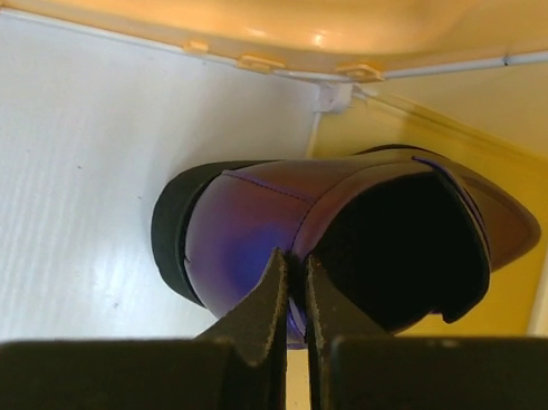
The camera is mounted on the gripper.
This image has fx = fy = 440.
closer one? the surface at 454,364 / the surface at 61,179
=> The surface at 454,364.
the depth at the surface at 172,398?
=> 3.2 centimetres.
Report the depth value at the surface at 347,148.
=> 28.7 centimetres.
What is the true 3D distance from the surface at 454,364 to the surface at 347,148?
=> 26.2 centimetres.
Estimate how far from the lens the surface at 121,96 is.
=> 21.8 centimetres.
